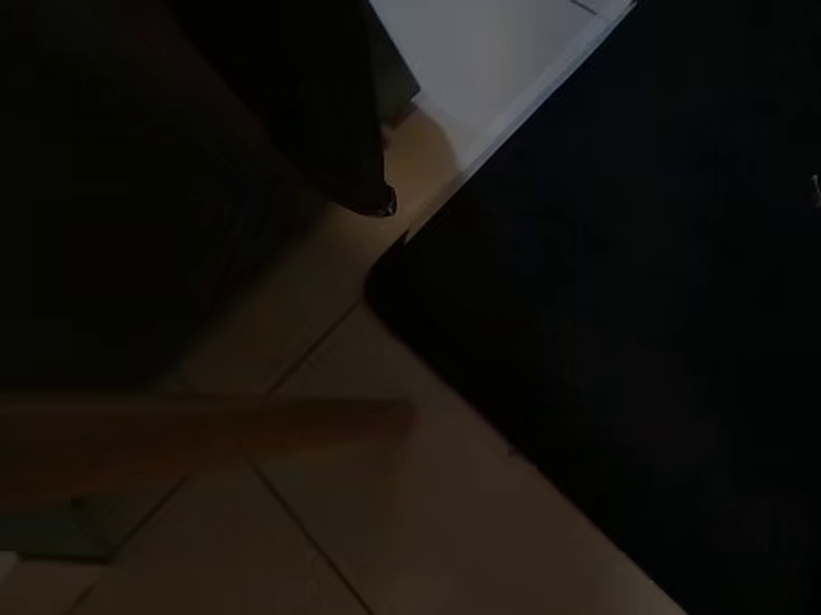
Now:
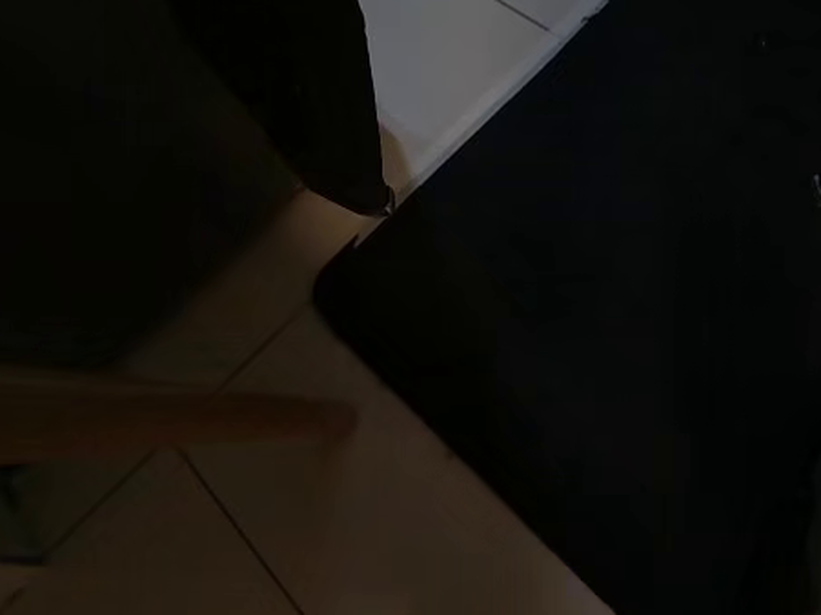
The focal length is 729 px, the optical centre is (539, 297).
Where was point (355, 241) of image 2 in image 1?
[405, 237]
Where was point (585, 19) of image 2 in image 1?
[633, 1]
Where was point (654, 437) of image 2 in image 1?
[720, 435]
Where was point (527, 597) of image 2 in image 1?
[594, 596]
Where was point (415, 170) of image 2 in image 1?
[464, 161]
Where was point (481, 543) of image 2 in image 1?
[547, 541]
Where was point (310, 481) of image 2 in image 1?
[371, 479]
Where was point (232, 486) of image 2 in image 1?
[293, 485]
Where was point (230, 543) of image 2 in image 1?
[294, 541]
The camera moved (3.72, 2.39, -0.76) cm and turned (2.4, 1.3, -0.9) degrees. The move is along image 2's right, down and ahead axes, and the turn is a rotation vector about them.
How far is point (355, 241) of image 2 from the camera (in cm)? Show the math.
Same point in image 1: (405, 237)
Lens distortion: small
Corrected for the turn = (405, 237) rotated by (-2.4, -1.3, 0.9) degrees = (389, 265)
Disparity in x = 389 - 355 = 34 px
Pixels from centre = 389 - 539 = -150 px
Depth = (focal length * move right - pixels from centre * move ahead) / disparity = (729 * 3.72 - (-150) * (-0.76)) / 34 = (2711.88 - 114) / 34 = 2597.88 / 34 = 76.4 cm
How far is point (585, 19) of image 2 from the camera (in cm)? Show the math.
Same point in image 1: (633, 1)
Lens distortion: small
Corrected for the turn = (633, 1) rotated by (-2.4, -1.3, 0.9) degrees = (619, 38)
Disparity in x = 619 - 585 = 34 px
Pixels from centre = 619 - 539 = 80 px
Depth = (focal length * move right - pixels from centre * move ahead) / disparity = (729 * 3.72 - 80 * (-0.76)) / 34 = (2711.88 - (-60.8)) / 34 = 2772.68 / 34 = 81.5 cm
